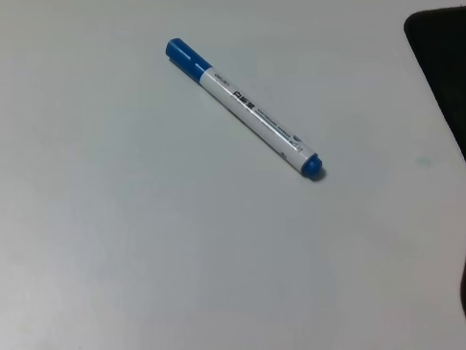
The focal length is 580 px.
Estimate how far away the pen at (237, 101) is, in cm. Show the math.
Physical size ≈ 14.0 cm
Edges: (168, 41), (320, 174)
Apparent size = sqrt((320 - 168)^2 + (174 - 41)^2) = 202 px
Distance from the camera = focal length * physical size / apparent size = 580 * 14.0 / 202 = 40.2 cm
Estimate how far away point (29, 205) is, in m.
0.358
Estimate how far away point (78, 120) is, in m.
0.392
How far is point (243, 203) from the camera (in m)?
0.363
